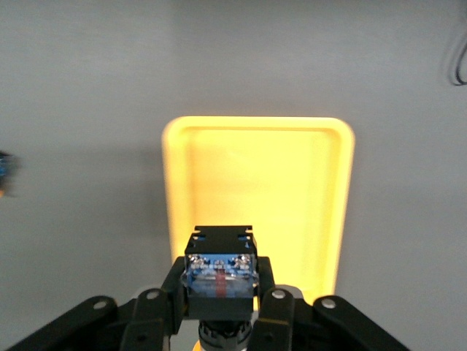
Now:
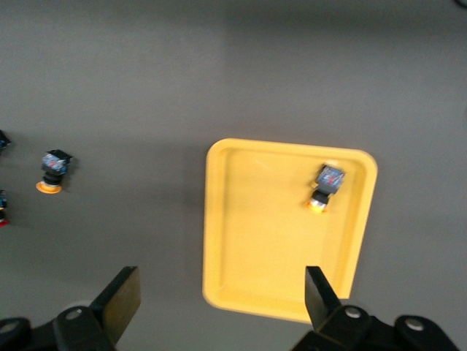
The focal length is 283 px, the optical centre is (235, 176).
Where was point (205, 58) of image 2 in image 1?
[152, 26]
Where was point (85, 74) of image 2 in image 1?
[12, 55]
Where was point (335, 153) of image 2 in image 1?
[307, 124]
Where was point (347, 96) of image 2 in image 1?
[315, 59]
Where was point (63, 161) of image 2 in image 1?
[1, 161]
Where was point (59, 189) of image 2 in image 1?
[1, 193]
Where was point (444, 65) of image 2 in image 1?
[416, 15]
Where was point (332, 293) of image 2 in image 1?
on the gripper
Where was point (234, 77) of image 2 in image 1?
[188, 46]
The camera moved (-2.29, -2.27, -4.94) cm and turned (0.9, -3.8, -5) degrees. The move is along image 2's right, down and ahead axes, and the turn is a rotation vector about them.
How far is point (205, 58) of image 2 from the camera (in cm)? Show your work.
Match in image 1: (152, 26)
Lens distortion: small
Without the rotation = (152, 26) rotated by (-0.9, 3.8, 5) degrees = (185, 28)
Disparity in y = 28 − 58 = -30 px
Pixels from centre = 28 − 176 = -148 px
Depth = (focal length × move down − pixels from centre × move ahead) ÷ disparity = (283 × (-2.27) − (-148) × (-4.94)) ÷ (-30) = (-642.41 − 731.12) ÷ (-30) = -1373.53 ÷ (-30) = 45.8 cm
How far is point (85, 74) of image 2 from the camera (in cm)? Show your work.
Match in image 1: (12, 55)
Lens distortion: small
Without the rotation = (12, 55) rotated by (-0.9, 3.8, 5) degrees = (53, 49)
Disparity in x = 53 − 85 = -32 px
Pixels from centre = 53 − 235 = -182 px
Depth = (focal length × move right − pixels from centre × move ahead) ÷ disparity = (283 × (-2.29) − (-182) × (-4.94)) ÷ (-32) = (-648.07 − 899.08) ÷ (-32) = -1547.15 ÷ (-32) = 48.3 cm
